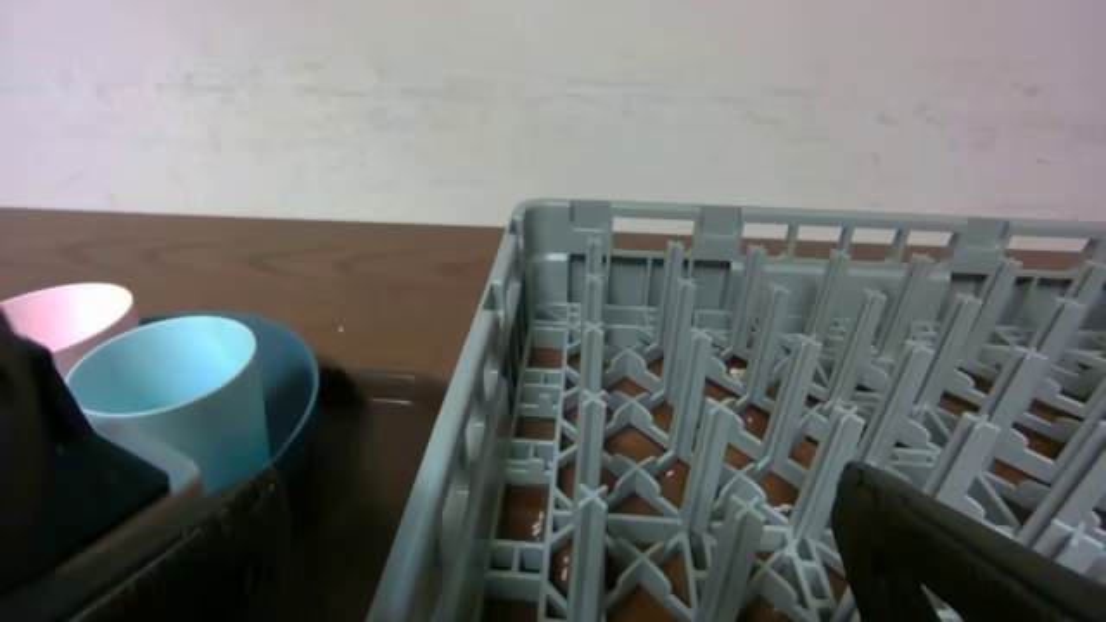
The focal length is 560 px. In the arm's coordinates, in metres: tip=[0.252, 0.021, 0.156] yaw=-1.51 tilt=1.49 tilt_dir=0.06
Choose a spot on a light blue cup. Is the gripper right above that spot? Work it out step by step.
Light blue cup: at (166, 379)
Going straight down, the gripper lands: below the picture
Gap right in the picture ≈ -0.196 m
Gap up in the picture ≈ 0.162 m
Picture right, in the arm's axes = (cos(yaw), sin(yaw)) = (cos(-1.51), sin(-1.51)) = (0.061, -0.998)
Picture up, in the arm's axes = (-sin(yaw), cos(yaw)) = (0.998, 0.061)
Move = gap right * picture right + gap up * picture up = -0.196 * (0.061, -0.998) + 0.162 * (0.998, 0.061) = (0.150, 0.205) m
Target = tip + move = (0.252, 0.021) + (0.150, 0.205) = (0.402, 0.226) m
Length of the move = sqrt(0.150^2 + 0.205^2) = 0.254 m
Lined up (within 0.02 m)? 0.254 >= 0.02, so no
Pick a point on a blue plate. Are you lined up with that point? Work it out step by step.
Blue plate: at (286, 356)
Going straight down, the gripper lands: below the picture
Gap right in the picture ≈ -0.161 m
Gap up in the picture ≈ 0.214 m
Picture right, in the arm's axes = (cos(yaw), sin(yaw)) = (cos(-1.51), sin(-1.51)) = (0.061, -0.998)
Picture up, in the arm's axes = (-sin(yaw), cos(yaw)) = (0.998, 0.061)
Move = gap right * picture right + gap up * picture up = -0.161 * (0.061, -0.998) + 0.214 * (0.998, 0.061) = (0.204, 0.174) m
Target = tip + move = (0.252, 0.021) + (0.204, 0.174) = (0.456, 0.195) m
Length of the move = sqrt(0.204^2 + 0.174^2) = 0.268 m
Lined up (within 0.02 m)? 0.268 >= 0.02, so no
